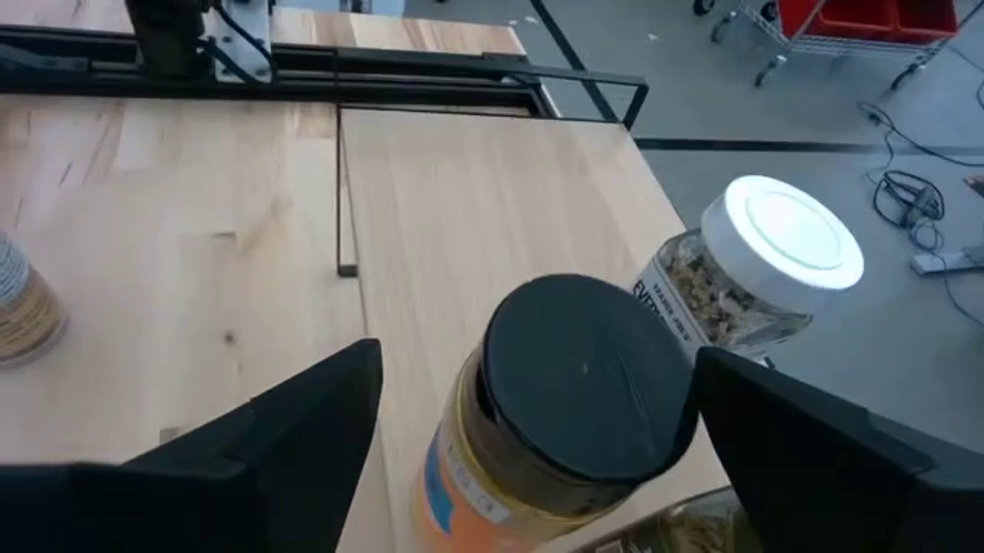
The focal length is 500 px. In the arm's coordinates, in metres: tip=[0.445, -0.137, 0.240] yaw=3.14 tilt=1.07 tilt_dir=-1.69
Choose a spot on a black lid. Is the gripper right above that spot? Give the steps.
Black lid: pixel (572, 403)
Spot straight below the gripper: (542, 365)
Offset right in the picture ≈ 0.001 m
Offset up in the picture ≈ -0.015 m
Picture right, in the arm's axes = (cos(yaw), sin(yaw)) = (cos(3.14), sin(3.14)) = (-1.000, 0.002)
Picture up, in the arm's axes = (-sin(yaw), cos(yaw)) = (-0.002, -1.000)
Move = offset right × picture right + offset up × picture up = 0.001 × (-1.000, 0.002) + (-0.015) × (-0.002, -1.000) = (-0.001, 0.015) m
Goal = tip + move = (0.445, -0.137) + (-0.001, 0.015) = (0.444, -0.122) m
Distance to move = √((-0.001)² + 0.015²) = 0.015 m
Lined up (within 0.02 m)? 0.015 < 0.02, so yes
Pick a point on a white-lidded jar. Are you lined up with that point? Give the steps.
White-lidded jar: pixel (761, 261)
Spot straight below the gripper: (542, 365)
Offset right in the picture ≈ 0.063 m
Offset up in the picture ≈ 0.035 m
Picture right, in the arm's axes = (cos(yaw), sin(yaw)) = (cos(3.14), sin(3.14)) = (-1.000, 0.002)
Picture up, in the arm's axes = (-sin(yaw), cos(yaw)) = (-0.002, -1.000)
Move = offset right × picture right + offset up × picture up = 0.063 × (-1.000, 0.002) + 0.035 × (-0.002, -1.000) = (-0.063, -0.035) m
Goal = tip + move = (0.445, -0.137) + (-0.063, -0.035) = (0.382, -0.172) m
Distance to move = √((-0.063)² + (-0.035)²) = 0.072 m
Lined up (within 0.02 m)? 0.072 ≥ 0.02, so no
